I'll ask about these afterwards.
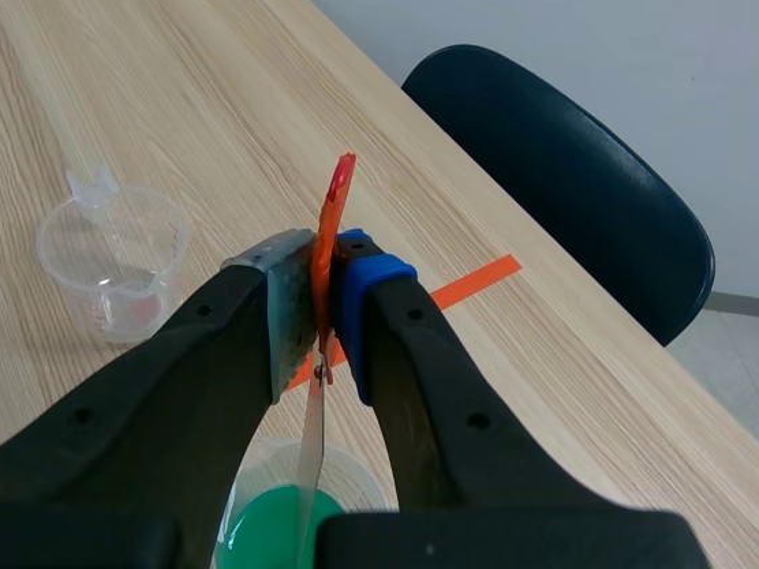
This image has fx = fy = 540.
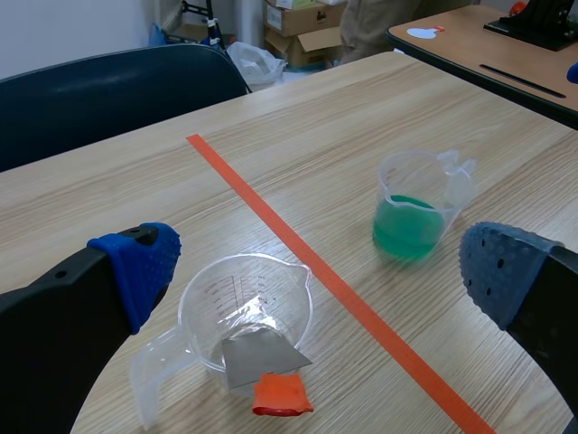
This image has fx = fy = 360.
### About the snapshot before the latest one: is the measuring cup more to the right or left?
Left

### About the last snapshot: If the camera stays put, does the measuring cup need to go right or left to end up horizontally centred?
Left

